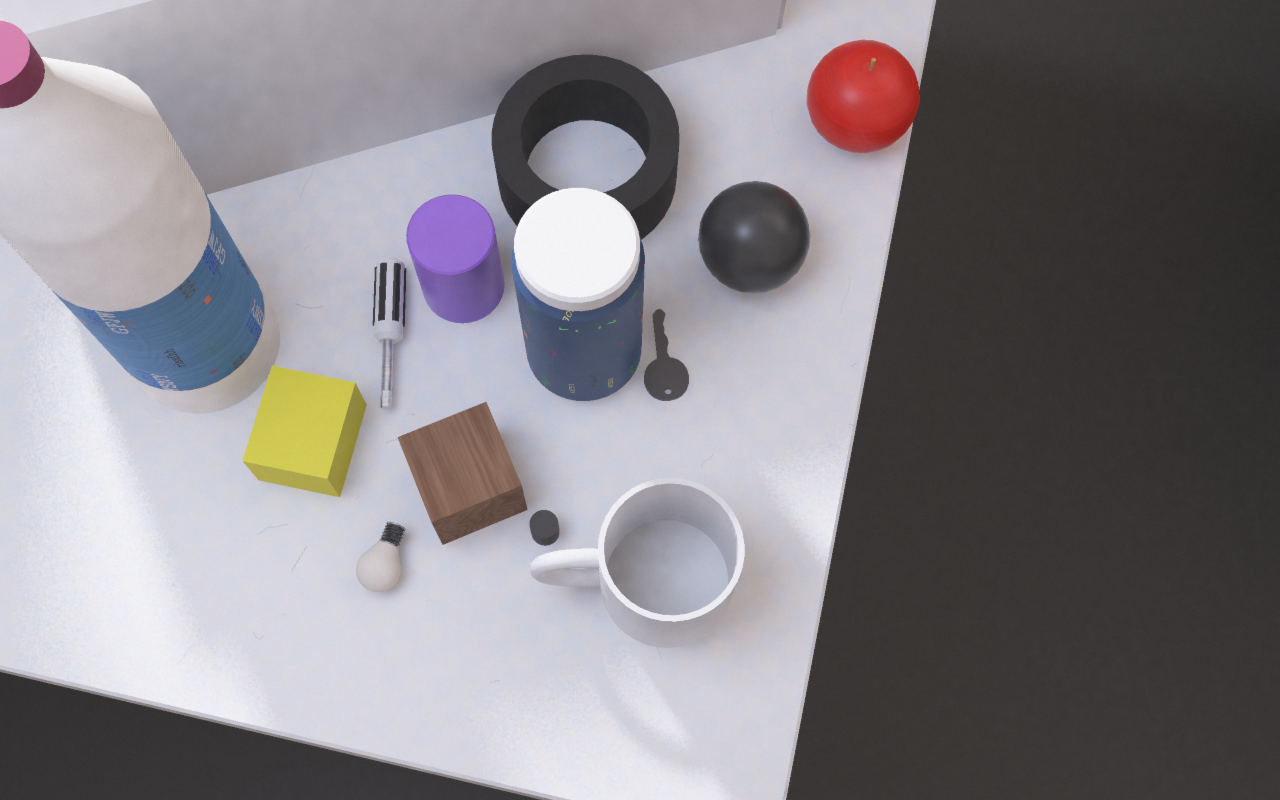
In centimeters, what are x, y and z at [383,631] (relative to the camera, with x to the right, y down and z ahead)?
(-14.2, 12.8, 81.1)

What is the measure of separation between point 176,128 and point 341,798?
83.3 centimetres

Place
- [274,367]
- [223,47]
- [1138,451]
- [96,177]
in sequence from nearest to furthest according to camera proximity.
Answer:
[96,177]
[223,47]
[274,367]
[1138,451]

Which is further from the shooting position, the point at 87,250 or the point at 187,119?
the point at 187,119

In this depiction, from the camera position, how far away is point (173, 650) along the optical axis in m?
0.806

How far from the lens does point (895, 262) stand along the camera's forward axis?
5.401 ft

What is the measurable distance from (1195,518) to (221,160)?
111.3 cm

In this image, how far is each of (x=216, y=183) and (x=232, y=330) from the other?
5.72 inches

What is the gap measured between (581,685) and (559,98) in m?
0.348

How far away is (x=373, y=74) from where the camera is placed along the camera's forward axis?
2.741 feet

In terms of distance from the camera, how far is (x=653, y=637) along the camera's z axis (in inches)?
30.86

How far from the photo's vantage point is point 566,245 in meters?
0.725

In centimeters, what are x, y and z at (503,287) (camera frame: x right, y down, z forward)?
(-8.1, -6.7, 87.3)

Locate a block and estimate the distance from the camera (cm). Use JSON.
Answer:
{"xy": [463, 473], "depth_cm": 78.7}

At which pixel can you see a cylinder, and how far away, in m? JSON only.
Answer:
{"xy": [456, 258], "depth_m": 0.805}

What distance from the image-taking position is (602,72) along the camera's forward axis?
0.873 m

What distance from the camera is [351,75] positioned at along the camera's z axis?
82.9 centimetres

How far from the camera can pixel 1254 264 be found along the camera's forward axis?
5.416ft
